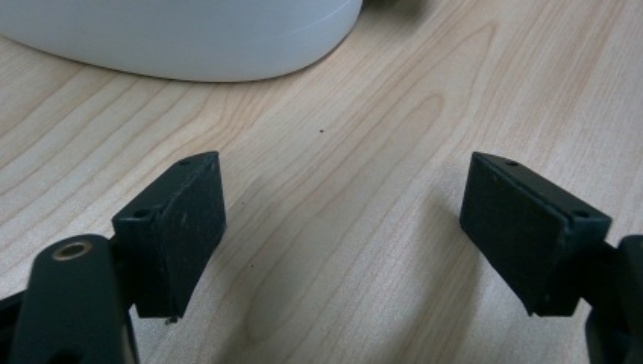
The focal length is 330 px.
[request] what is distance between pixel column 138, row 72 and pixel column 73, row 196
Give it in cm.
[reply] 5.1
[request] Tell me which of pixel column 361, row 263 and pixel column 138, row 72 sits nearer to the lens.
[reply] pixel column 361, row 263
[request] i need the depth for pixel column 143, row 49
Give it in cm.
[reply] 11.4
[request] From where the camera stands, is pixel column 210, row 169 or pixel column 73, row 196 closer?
[reply] pixel column 210, row 169
